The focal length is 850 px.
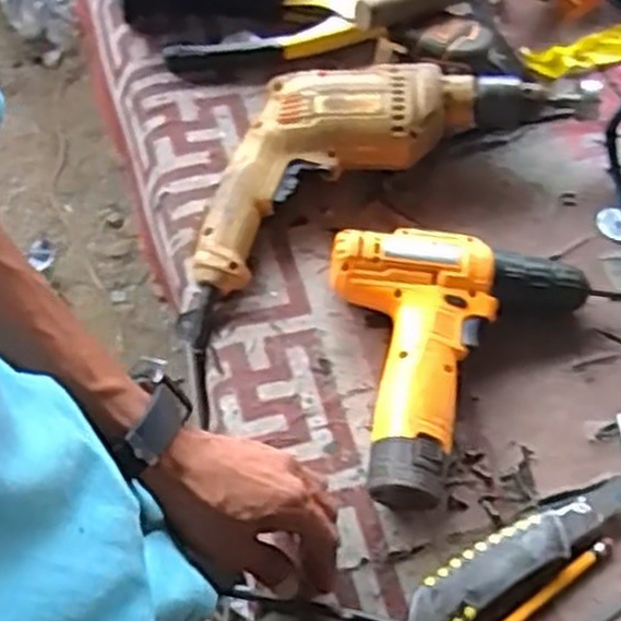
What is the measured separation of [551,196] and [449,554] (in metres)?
0.316

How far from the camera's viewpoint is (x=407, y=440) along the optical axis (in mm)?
553

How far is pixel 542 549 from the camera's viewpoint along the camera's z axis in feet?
1.828

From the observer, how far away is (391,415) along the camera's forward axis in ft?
1.863

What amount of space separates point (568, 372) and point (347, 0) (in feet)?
1.284

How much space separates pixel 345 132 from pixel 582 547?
0.345 m

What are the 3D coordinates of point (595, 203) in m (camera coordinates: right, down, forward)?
(0.241, -0.092, 0.715)

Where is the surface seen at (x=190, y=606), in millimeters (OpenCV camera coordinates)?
(-61, 150, 454)

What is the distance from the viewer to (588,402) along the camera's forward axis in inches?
24.68

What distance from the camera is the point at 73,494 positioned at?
0.363 metres

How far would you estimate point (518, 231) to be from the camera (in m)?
0.695

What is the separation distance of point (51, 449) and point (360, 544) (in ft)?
0.907

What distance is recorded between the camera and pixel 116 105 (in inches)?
31.39

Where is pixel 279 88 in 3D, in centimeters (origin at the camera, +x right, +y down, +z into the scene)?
(-2.5, -18.6, 69.7)

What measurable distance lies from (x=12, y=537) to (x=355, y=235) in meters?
0.376

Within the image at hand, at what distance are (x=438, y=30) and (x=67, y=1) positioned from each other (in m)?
1.291

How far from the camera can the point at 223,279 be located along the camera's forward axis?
0.632 m

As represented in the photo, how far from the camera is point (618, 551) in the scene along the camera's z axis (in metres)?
0.577
